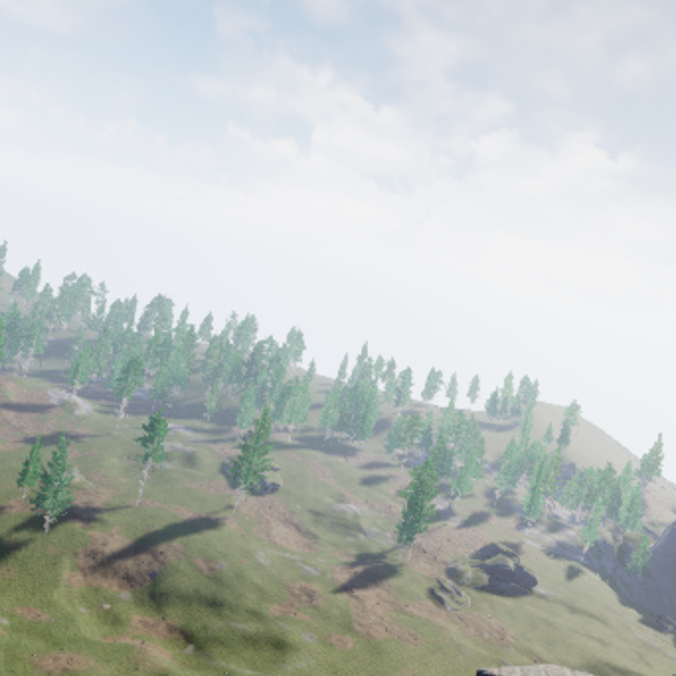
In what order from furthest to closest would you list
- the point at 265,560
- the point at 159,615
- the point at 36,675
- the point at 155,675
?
the point at 265,560 → the point at 159,615 → the point at 155,675 → the point at 36,675

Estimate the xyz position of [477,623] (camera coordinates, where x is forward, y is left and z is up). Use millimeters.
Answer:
(77406, -16048, -32463)

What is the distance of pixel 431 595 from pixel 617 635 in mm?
23914

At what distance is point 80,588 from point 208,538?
16284mm

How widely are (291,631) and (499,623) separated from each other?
27.4m

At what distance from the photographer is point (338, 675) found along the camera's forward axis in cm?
6018

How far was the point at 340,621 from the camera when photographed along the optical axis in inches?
2742

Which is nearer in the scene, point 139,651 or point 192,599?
point 139,651

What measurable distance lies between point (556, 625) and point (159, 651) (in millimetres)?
48560

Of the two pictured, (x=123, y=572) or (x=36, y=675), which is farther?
(x=123, y=572)

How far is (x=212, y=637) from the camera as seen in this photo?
63.6 metres

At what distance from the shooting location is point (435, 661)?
220 feet

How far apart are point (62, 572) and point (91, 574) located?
3249 mm

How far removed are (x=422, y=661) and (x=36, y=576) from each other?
3874 cm

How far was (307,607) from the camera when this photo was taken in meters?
70.7

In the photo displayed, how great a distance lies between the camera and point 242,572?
244ft

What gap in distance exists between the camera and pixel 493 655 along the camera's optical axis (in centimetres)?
7138

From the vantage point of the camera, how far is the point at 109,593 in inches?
2671

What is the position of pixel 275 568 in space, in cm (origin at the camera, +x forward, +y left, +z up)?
(7782, 736, -2654)

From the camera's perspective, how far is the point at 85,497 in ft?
264

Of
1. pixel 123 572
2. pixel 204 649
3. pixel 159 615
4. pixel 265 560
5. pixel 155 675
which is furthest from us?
pixel 265 560

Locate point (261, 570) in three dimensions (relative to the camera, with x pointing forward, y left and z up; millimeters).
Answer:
(76273, 8800, -26232)

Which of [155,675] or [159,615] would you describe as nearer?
[155,675]
